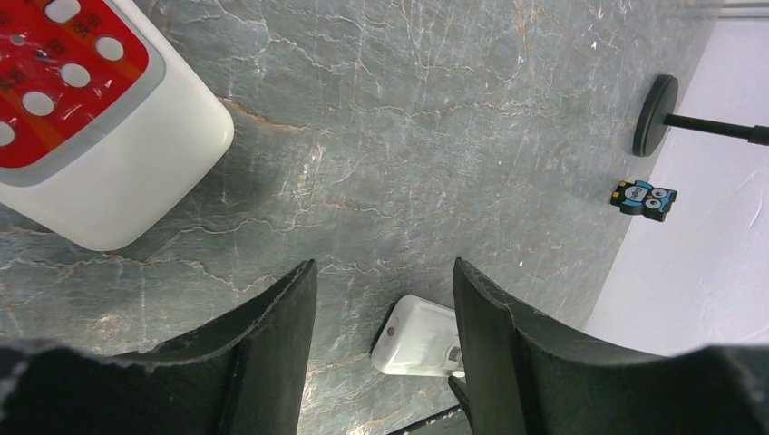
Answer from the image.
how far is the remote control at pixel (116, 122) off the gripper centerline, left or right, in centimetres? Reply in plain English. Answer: Measured left/right from the fingertips, the remote control at pixel (116, 122) sits 6.5 cm left.
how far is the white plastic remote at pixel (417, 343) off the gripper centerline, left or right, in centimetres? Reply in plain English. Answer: Measured left/right from the fingertips, the white plastic remote at pixel (417, 343) sits 1.9 cm right.
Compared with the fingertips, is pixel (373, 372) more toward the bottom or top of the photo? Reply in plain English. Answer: Pixel (373, 372) is nearer the bottom of the photo than the fingertips.
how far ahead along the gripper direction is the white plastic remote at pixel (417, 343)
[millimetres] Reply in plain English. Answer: The white plastic remote at pixel (417, 343) lies ahead of the gripper tips, along the gripper axis, by 14 mm.
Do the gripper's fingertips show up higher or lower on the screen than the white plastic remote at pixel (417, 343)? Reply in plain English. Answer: In the photo, the gripper's fingertips appear higher than the white plastic remote at pixel (417, 343).
